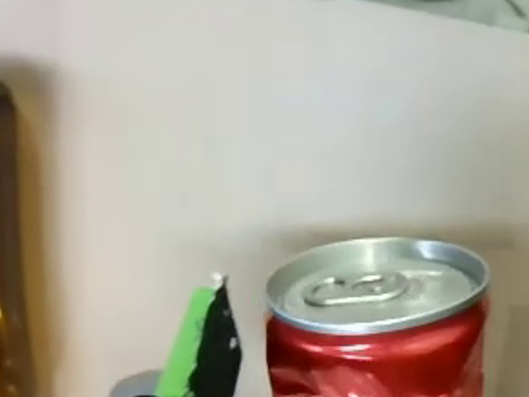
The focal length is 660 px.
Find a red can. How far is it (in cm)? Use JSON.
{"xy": [375, 388], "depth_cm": 13.5}
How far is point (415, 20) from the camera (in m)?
0.160
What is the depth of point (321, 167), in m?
0.172
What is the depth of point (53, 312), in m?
0.208
